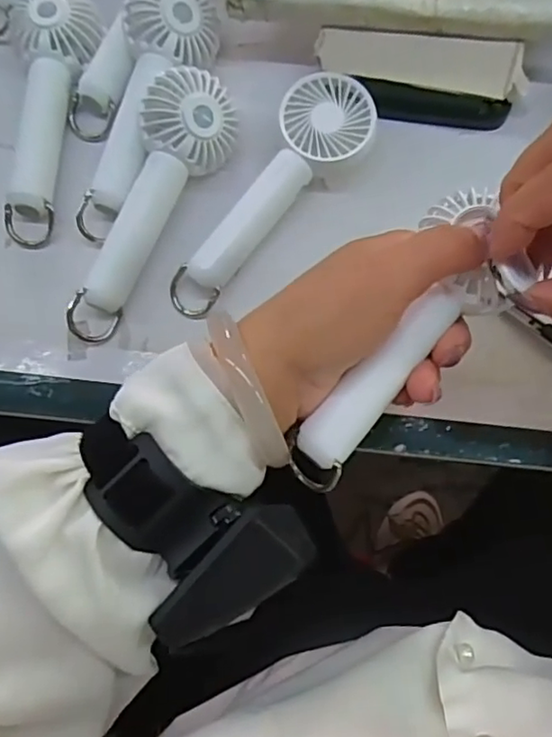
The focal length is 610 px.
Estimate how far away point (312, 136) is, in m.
0.343
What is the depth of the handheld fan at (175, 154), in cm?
35.0
